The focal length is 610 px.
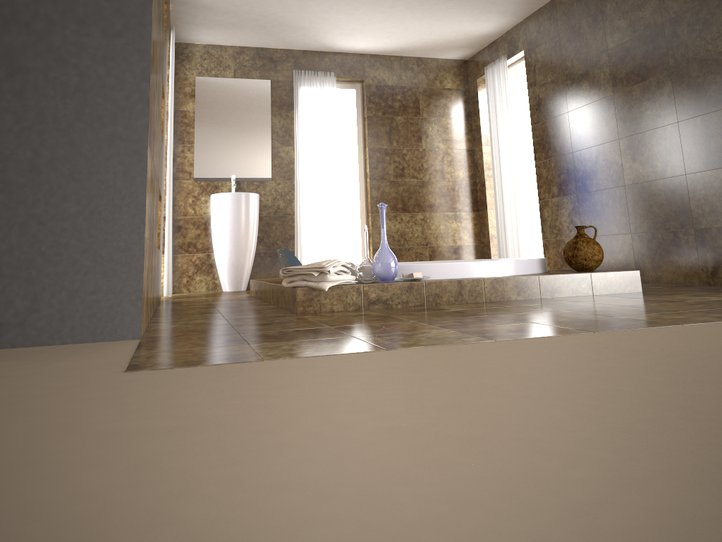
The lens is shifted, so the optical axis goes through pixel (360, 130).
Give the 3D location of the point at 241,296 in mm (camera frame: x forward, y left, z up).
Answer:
(4688, 919, -1276)

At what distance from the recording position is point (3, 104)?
7.16ft

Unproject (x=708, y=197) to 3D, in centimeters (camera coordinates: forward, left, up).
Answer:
(387, -221, -42)

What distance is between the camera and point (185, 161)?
6.03 m

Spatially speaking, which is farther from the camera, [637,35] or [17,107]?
[637,35]

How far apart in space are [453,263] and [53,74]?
7.16ft

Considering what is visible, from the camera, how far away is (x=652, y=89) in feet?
14.3

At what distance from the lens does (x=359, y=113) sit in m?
6.78

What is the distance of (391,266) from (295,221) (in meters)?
3.19

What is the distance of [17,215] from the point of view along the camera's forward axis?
212 centimetres

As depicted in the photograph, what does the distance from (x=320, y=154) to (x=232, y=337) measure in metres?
4.37

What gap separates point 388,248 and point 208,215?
10.7ft

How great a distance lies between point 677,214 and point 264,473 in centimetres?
406

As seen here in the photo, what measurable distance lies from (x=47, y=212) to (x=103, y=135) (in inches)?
13.0

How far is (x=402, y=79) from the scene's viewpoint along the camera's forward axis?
6.90m

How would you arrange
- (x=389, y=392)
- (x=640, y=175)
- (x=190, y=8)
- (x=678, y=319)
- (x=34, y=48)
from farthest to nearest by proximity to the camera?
(x=190, y=8) → (x=640, y=175) → (x=34, y=48) → (x=678, y=319) → (x=389, y=392)

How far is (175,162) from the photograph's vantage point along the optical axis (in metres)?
6.01

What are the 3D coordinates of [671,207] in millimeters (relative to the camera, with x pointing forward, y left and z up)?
(4157, -2119, -521)

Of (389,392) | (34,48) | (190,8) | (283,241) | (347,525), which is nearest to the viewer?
(347,525)

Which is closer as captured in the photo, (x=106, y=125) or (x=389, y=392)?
(x=389, y=392)

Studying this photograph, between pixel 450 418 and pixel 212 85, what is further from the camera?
pixel 212 85

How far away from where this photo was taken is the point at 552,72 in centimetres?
553

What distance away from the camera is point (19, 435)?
94cm
